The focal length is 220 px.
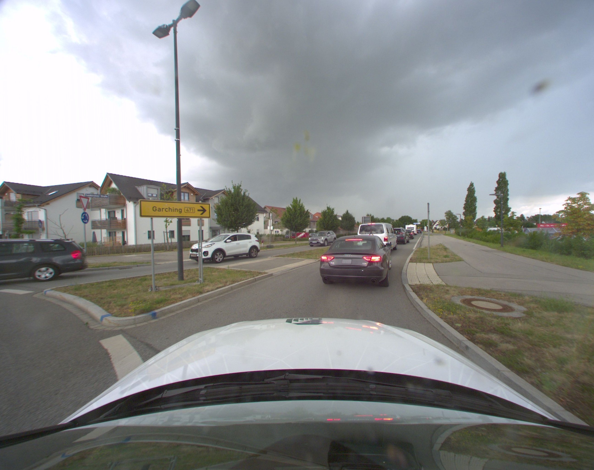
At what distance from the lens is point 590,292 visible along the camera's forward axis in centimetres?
469

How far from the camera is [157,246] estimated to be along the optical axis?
1040 inches

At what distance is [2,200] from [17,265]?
122 ft

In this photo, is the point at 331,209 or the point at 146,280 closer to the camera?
the point at 146,280

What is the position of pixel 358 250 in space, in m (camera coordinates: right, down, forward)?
(1.42, 0.41, 5.49)

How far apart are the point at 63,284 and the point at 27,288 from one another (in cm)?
80

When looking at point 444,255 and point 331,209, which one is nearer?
point 444,255

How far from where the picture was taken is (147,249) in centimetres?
2547

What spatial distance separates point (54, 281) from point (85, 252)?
1277 mm

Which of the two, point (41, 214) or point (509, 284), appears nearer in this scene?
point (509, 284)

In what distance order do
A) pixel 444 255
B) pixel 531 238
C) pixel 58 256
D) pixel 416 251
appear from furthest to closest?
pixel 531 238
pixel 416 251
pixel 444 255
pixel 58 256

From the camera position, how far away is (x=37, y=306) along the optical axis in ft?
16.7

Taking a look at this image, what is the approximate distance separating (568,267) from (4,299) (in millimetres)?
17408

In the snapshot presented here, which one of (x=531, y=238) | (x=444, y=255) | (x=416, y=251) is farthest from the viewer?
(x=531, y=238)

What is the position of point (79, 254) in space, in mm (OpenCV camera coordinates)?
(-8557, 791, 8568)

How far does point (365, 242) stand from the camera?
18.4ft

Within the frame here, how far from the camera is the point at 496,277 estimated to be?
633 cm

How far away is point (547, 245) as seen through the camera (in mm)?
18511

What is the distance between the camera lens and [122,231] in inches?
1148

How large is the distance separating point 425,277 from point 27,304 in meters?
10.4

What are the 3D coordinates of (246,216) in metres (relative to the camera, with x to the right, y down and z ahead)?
(-5.76, -1.79, 23.52)

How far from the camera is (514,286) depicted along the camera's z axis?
17.4 ft

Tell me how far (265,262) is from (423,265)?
7.35m
